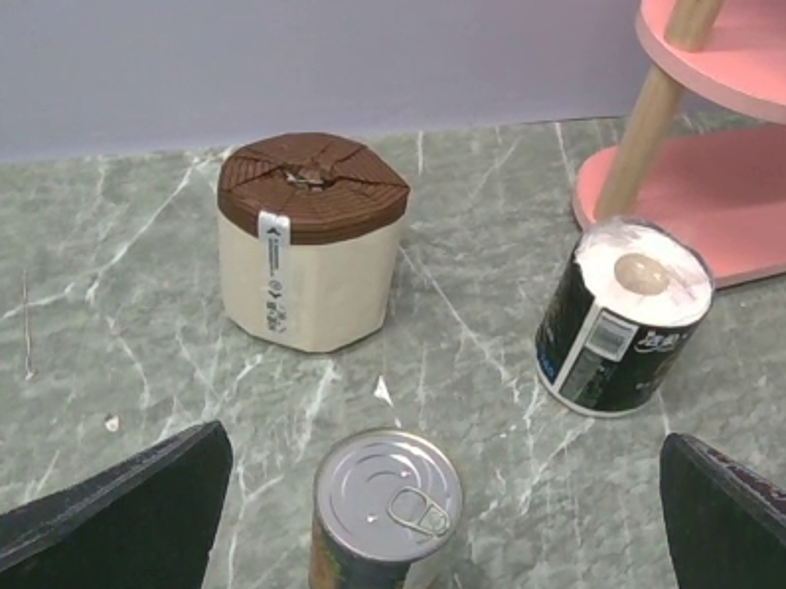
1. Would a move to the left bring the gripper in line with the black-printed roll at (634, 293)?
No
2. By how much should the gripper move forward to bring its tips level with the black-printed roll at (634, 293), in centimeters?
Around 27 centimeters to go.
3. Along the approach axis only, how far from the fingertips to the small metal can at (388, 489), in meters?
The small metal can at (388, 489): 0.11 meters.
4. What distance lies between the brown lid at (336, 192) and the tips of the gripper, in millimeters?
379 millimeters, roughly.
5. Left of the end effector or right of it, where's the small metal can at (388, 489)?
Going by the photo, left.
